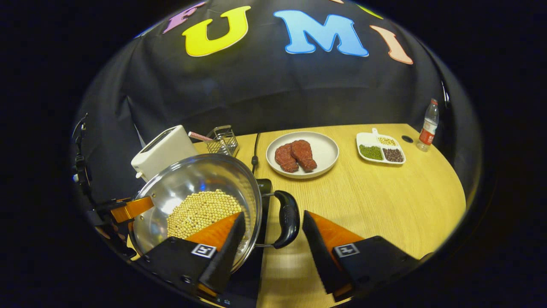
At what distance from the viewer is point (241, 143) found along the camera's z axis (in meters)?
0.522

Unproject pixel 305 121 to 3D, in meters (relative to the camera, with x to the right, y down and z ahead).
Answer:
(0.132, -0.173, 0.563)

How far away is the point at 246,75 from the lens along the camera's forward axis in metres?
0.444

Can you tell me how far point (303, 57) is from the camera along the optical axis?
0.380 metres

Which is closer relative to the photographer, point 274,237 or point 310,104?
point 274,237

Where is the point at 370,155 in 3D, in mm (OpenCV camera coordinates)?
(278, -6, 330)

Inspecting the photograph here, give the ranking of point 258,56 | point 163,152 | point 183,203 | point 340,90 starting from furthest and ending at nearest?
point 340,90, point 258,56, point 163,152, point 183,203

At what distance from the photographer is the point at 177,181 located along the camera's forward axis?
234 millimetres

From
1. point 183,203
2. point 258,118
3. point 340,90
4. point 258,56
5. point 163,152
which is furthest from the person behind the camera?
point 258,118

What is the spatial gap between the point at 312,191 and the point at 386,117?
58.4 centimetres

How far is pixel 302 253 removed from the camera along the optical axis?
179mm

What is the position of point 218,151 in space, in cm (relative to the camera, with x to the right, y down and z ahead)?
(-18.5, -2.1, 42.4)

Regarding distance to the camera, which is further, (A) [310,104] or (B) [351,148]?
(A) [310,104]

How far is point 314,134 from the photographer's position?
449 millimetres

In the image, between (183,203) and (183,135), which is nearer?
(183,203)

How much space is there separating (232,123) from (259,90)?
0.214 m

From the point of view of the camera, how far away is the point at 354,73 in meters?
0.388

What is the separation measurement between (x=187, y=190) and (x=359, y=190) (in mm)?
377

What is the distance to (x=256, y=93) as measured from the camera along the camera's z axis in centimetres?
49.8

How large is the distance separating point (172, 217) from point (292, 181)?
29.3 centimetres

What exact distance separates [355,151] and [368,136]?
0.101 m

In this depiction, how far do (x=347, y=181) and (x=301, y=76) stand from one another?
44.8cm

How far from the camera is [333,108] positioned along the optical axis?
50.7cm
